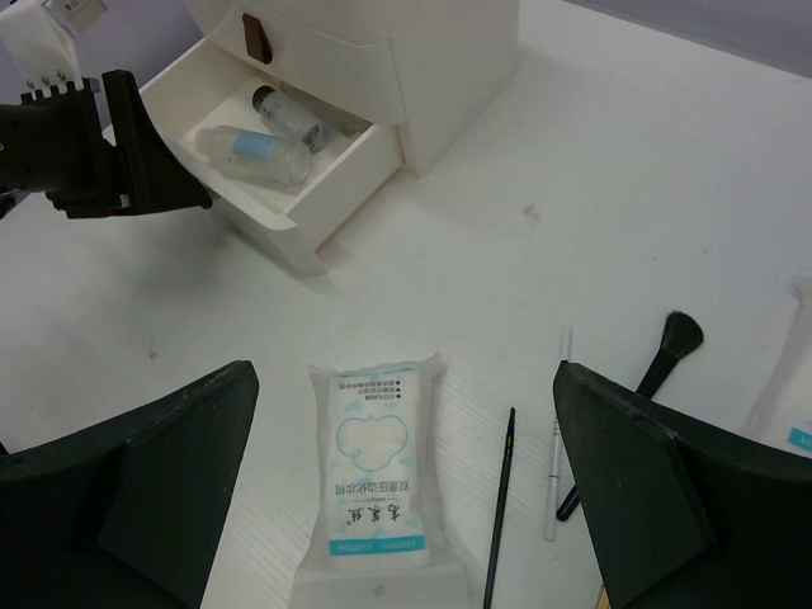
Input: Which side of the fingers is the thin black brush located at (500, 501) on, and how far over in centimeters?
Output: Right by 6.7 centimetres
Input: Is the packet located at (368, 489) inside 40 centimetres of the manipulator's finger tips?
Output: Yes
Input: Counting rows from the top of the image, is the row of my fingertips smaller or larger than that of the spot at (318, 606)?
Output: Smaller
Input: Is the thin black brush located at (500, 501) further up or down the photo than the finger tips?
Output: Down
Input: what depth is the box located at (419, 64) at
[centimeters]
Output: 37.7 centimetres
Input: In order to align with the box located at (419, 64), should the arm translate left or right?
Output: Right
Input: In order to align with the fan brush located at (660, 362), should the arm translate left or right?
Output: Right
